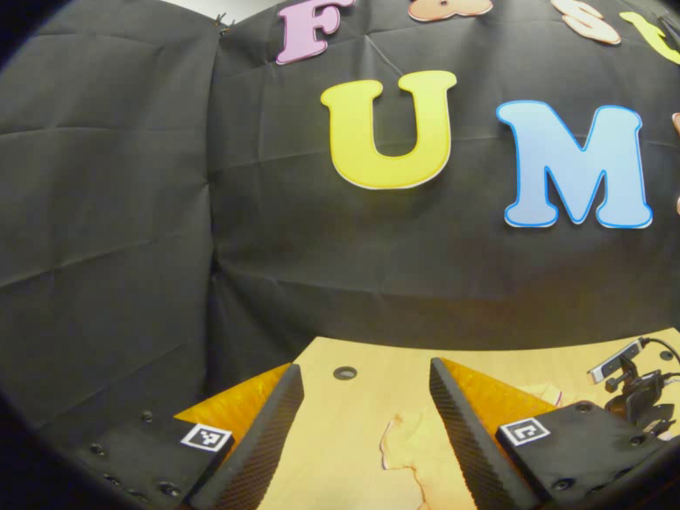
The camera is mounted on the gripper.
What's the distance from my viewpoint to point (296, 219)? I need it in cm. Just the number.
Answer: 77.9
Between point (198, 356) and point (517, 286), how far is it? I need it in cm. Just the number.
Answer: 100.6
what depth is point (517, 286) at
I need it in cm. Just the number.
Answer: 56.4
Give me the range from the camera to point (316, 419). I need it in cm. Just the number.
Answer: 48.3
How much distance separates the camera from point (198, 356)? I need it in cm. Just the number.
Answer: 83.2
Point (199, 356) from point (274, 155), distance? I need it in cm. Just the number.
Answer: 79.7
